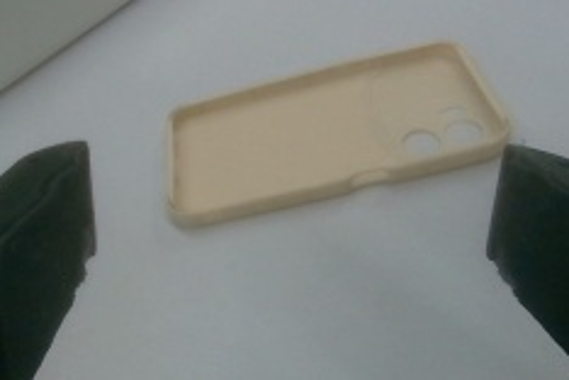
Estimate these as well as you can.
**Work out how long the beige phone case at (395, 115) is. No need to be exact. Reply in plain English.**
From one end to the other, the beige phone case at (395, 115) is roughly 17 cm.

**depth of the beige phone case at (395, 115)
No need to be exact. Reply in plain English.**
The depth of the beige phone case at (395, 115) is 28 cm.

